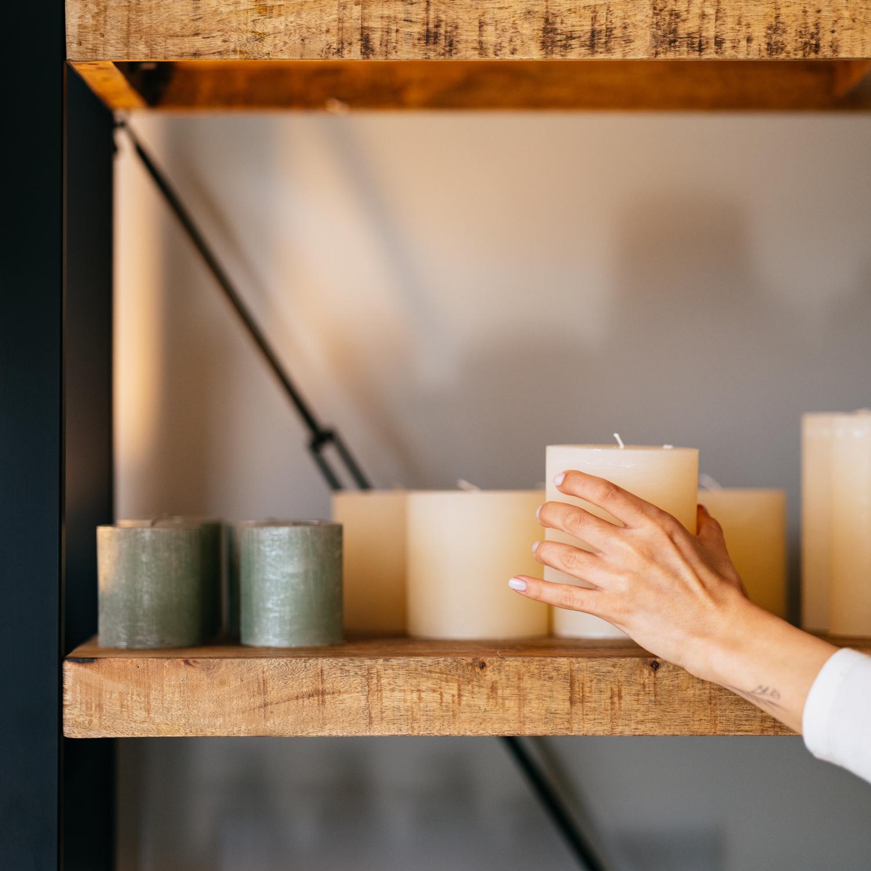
Quick one: depth of the sage green candle at <290, 583>?
1.132 m
does the camera sit more than 2.3 m from the tall cream candle at <815, 518>
(yes/no)
no
Along the viewing direction, how far away is the spot at <465, 392>?
1.466 m
How far back from the spot at <766, 38> is the spot at <798, 76> along the optical axis?
0.313 m
The spot at <662, 540> is less than 0.5 m from camera, true? (yes/no)
no
Could you tell me how far apart the tall cream candle at <815, 518> and the sage green candle at <290, 583> really are?
0.474 m
